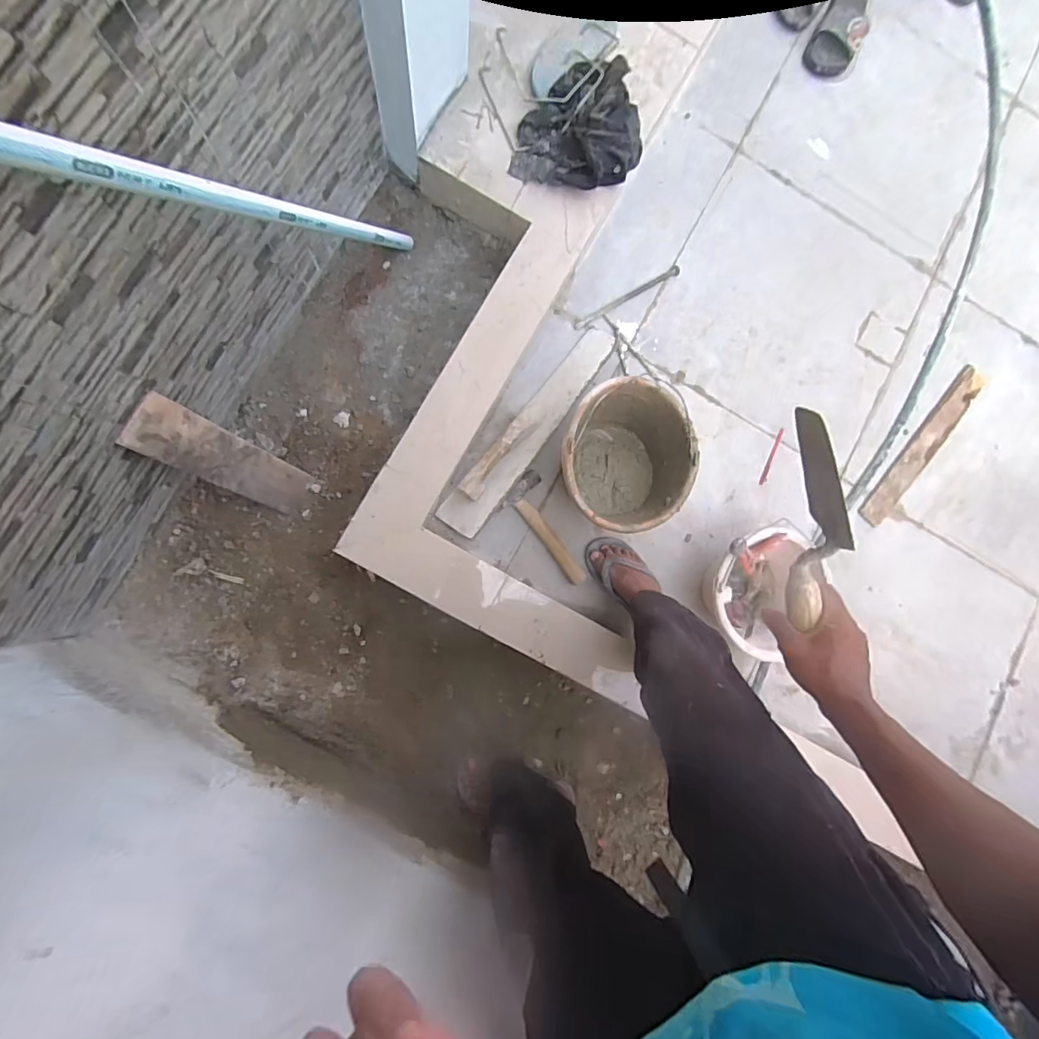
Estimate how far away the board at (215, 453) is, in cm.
98.5
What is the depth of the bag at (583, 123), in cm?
109.5
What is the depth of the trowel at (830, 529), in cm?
49.7
